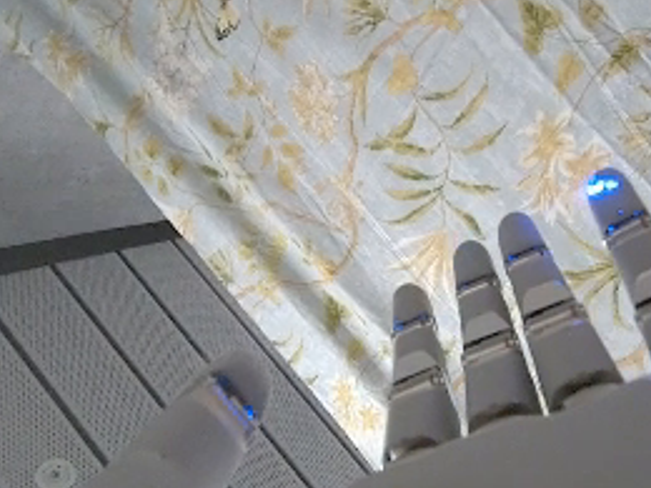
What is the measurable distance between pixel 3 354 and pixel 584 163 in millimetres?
1428

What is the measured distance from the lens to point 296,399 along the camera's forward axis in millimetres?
1823

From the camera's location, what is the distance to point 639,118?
50.8 cm

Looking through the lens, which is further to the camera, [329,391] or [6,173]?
[6,173]

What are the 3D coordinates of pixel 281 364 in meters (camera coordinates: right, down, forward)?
(-0.129, 0.372, 1.896)

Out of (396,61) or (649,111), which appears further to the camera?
(396,61)

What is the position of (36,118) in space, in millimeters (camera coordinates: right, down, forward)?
(-647, -259, 1501)

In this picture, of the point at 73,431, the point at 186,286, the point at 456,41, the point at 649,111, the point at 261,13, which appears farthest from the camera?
the point at 186,286

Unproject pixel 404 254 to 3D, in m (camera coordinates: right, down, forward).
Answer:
(0.102, 0.012, 0.687)

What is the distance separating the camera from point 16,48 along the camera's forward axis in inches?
42.77

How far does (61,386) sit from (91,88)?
806 millimetres

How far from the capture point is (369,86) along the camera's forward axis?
2.250ft

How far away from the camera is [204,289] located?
6.516ft

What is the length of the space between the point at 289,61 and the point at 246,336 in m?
1.301

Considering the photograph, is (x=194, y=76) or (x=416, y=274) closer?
(x=416, y=274)

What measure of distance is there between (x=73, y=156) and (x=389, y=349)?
1212 millimetres

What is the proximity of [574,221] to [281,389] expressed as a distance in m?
1.407

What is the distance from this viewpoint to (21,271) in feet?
5.542

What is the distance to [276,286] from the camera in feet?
2.668

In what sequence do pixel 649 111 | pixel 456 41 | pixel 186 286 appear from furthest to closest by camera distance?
pixel 186 286
pixel 456 41
pixel 649 111

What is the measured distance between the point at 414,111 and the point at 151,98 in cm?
43.4

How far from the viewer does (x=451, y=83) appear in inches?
24.48

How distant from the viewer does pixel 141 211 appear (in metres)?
1.989
